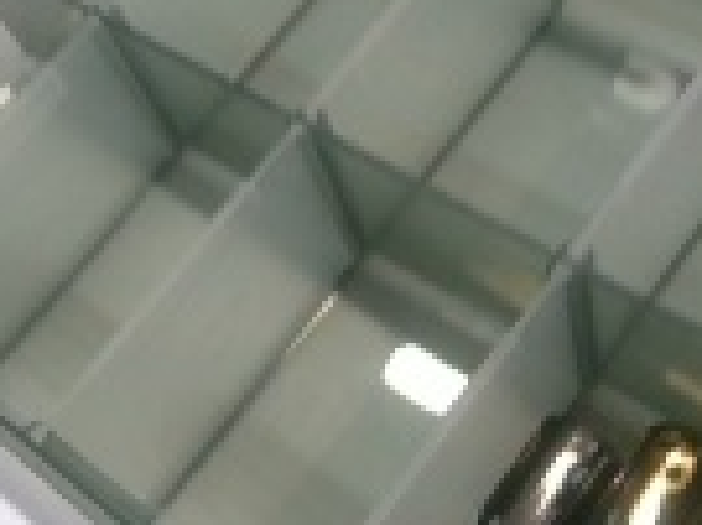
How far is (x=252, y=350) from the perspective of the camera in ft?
0.63

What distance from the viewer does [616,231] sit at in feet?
0.53

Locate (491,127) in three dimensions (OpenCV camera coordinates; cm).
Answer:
(2.6, -2.5, 21.6)

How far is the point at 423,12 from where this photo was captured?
0.617 ft

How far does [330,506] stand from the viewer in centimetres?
18.5

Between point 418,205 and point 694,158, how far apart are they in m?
0.04

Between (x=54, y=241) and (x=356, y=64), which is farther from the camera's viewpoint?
(x=54, y=241)

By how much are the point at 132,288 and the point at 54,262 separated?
0.051 feet

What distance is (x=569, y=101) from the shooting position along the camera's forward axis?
0.21m

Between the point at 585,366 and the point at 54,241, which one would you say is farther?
the point at 54,241

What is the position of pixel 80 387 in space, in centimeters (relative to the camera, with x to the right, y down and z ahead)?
(-3.9, 1.8, 16.0)

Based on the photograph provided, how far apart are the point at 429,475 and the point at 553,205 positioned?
7.5 cm

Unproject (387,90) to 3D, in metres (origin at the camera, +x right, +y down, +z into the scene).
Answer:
(0.006, -0.028, 0.190)

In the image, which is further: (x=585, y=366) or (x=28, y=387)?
(x=28, y=387)

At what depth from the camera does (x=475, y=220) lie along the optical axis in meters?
0.16

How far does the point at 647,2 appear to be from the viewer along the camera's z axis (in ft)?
0.72

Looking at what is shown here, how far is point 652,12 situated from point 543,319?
9.0cm

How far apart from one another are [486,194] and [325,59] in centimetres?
5.0

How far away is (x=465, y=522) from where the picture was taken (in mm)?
165

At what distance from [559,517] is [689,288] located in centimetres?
4.8

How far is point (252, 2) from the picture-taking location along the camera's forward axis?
229mm
